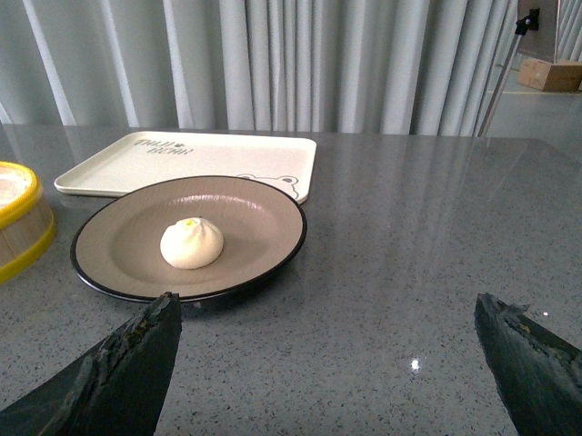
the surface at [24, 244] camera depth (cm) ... 37
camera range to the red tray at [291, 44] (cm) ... Not in frame.
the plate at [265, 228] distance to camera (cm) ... 39
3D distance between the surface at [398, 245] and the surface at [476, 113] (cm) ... 50
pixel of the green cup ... No green cup in view.
